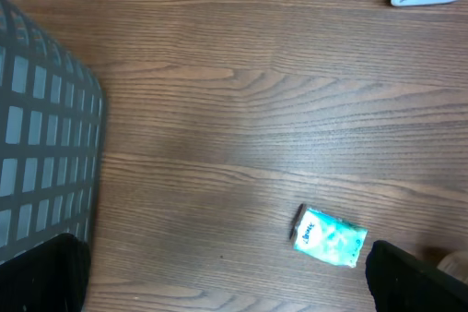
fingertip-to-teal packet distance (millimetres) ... 283
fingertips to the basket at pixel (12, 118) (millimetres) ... 193
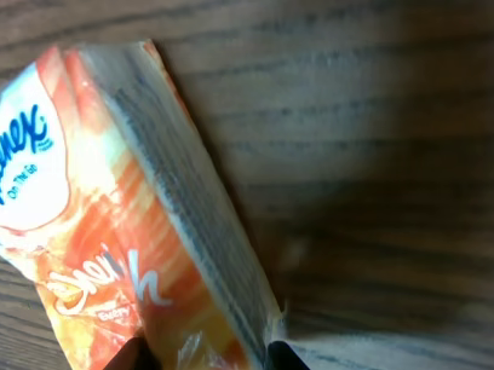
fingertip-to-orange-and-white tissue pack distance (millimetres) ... 42
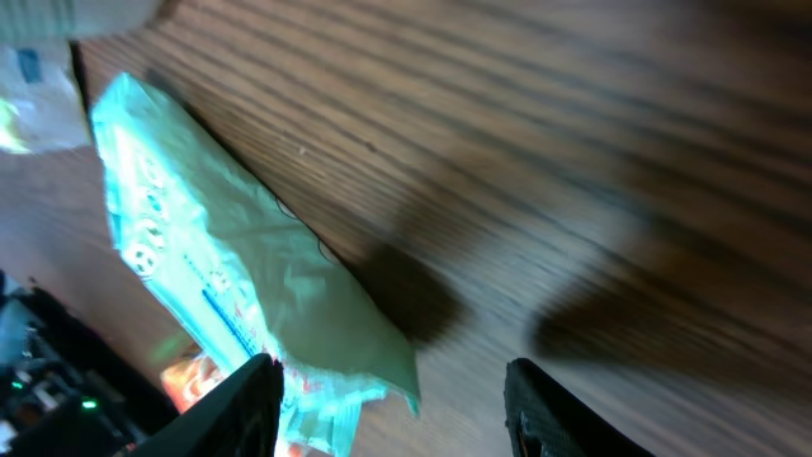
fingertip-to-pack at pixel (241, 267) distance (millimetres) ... 49
